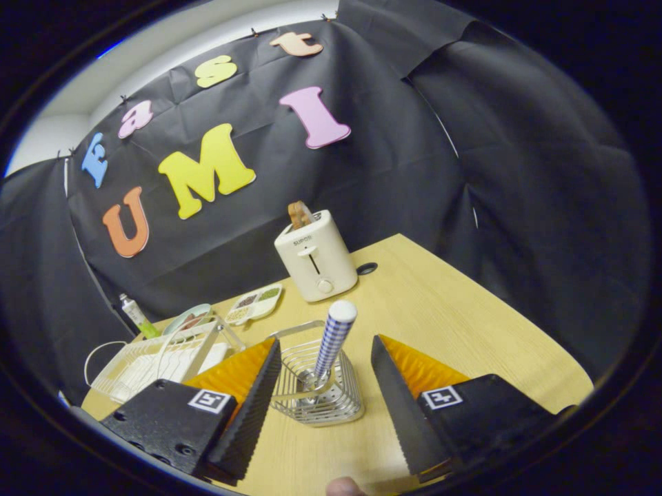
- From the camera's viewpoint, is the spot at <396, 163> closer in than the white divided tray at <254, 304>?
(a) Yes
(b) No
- b
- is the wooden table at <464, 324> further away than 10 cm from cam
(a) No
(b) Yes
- b
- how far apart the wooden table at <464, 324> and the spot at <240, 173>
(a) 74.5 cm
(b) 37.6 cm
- a
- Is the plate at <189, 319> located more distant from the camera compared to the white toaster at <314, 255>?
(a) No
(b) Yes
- b
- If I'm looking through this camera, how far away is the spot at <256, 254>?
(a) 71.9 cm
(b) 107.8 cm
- a
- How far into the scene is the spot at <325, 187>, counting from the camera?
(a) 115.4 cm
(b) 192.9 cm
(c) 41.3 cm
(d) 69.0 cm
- d
